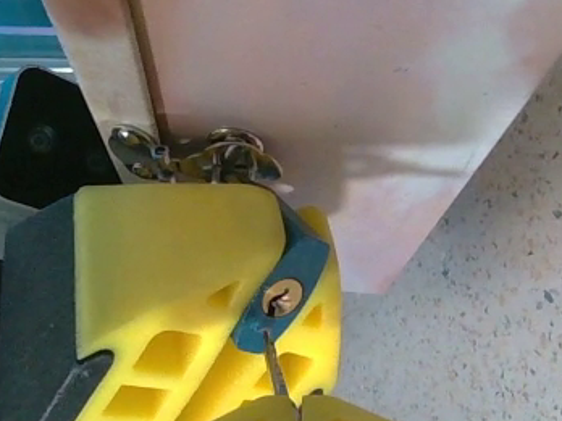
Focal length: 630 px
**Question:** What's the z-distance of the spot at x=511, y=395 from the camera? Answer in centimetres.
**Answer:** Close to 22.0cm.

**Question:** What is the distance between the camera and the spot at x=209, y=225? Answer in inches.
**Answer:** That's 4.3in.

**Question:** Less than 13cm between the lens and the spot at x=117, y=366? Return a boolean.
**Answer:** true

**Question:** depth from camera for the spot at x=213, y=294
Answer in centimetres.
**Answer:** I'd estimate 10.4cm.

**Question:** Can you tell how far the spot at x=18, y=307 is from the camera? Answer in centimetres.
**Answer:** 12.4cm or so.

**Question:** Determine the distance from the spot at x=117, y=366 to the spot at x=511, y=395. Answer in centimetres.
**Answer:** About 16.3cm, straight-line.

